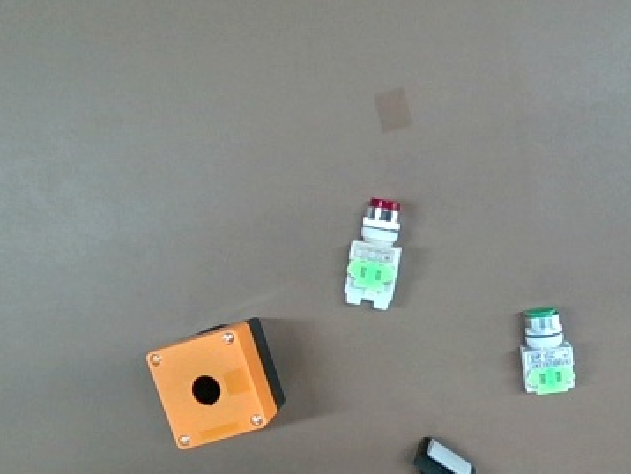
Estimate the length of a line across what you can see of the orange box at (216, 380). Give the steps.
Real size ≈ 7.6 cm
Edges: (201, 335), (234, 434)
Apparent size = √((234 - 201)² + (434 - 335)²) = 104 px
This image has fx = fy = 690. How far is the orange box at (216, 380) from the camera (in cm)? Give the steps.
Distance = focal length × real size / apparent size = 690 × 7.6 / 104 = 50.4 cm
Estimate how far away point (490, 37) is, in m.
0.512
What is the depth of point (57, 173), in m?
0.543
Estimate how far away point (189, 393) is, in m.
0.498
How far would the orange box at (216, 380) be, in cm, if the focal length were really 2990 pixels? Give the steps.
Distance = focal length × real size / apparent size = 2990 × 7.6 / 104 = 218.5 cm
